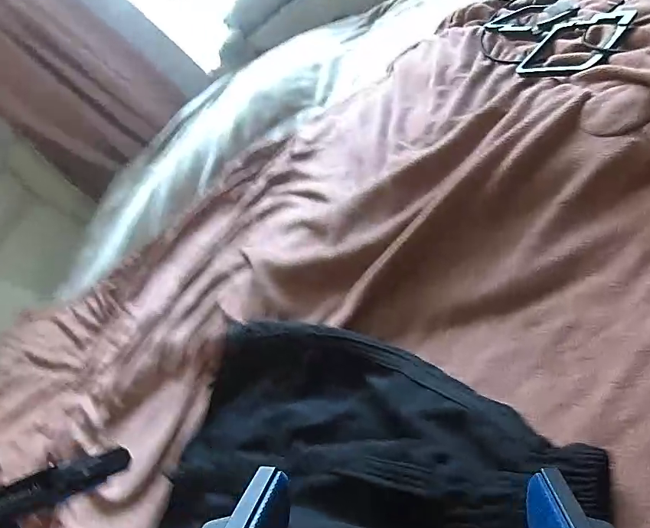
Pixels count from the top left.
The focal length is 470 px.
sensor-to-surface at (41,220) distance (m): 1.432
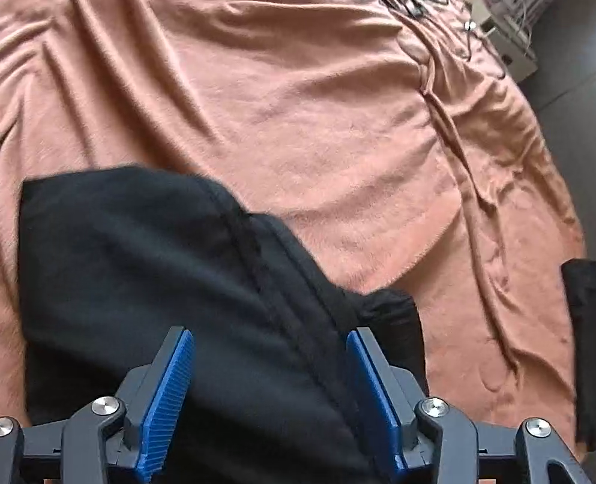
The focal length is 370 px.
sensor-to-surface at (266,66) distance (m): 0.276
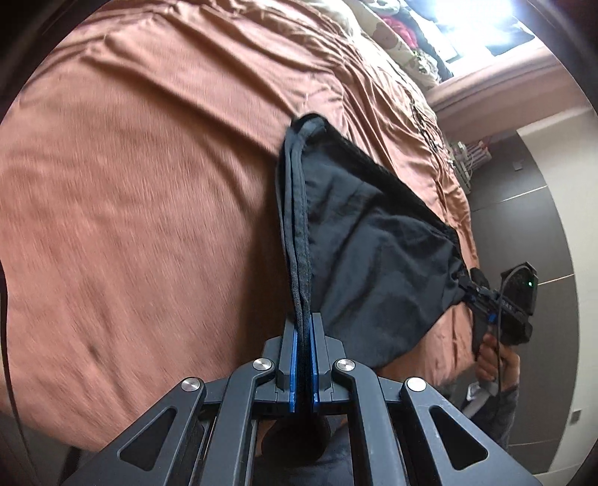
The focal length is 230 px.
sensor-to-surface at (419,309) distance (m): 0.213
